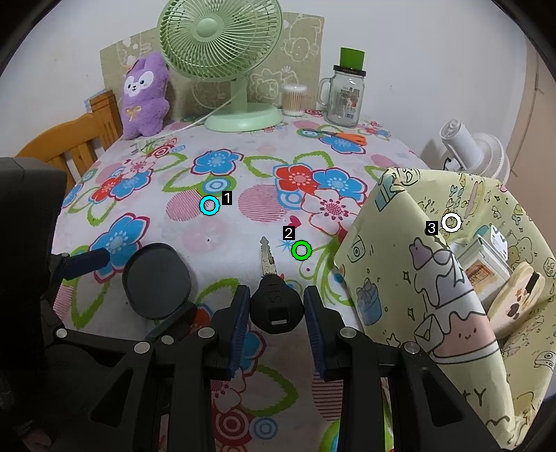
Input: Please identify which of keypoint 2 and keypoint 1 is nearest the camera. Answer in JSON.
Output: {"value": "keypoint 2"}
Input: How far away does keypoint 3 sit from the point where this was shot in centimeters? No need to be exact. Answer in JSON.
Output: {"value_cm": 14}
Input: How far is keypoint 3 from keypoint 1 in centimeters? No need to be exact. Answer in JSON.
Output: {"value_cm": 24}
